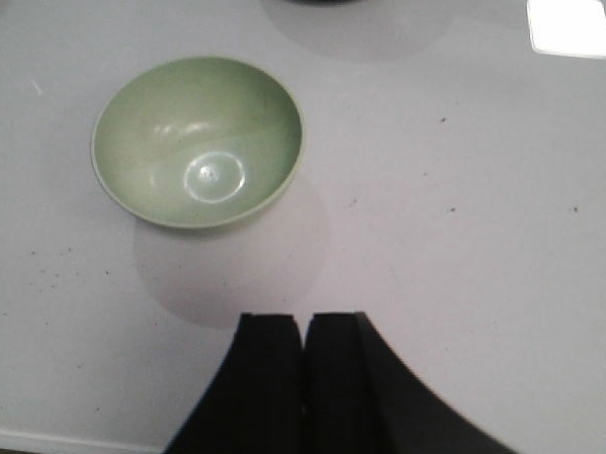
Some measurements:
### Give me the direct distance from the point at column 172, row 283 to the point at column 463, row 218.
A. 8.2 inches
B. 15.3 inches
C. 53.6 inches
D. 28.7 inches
A

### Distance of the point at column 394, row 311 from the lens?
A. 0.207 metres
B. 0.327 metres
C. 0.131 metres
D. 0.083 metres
B

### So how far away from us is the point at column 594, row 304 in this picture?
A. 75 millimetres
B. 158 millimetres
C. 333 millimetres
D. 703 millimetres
C

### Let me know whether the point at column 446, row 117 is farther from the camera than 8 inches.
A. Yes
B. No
A

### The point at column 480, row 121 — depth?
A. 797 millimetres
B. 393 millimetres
B

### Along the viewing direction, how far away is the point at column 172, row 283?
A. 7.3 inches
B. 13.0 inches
B

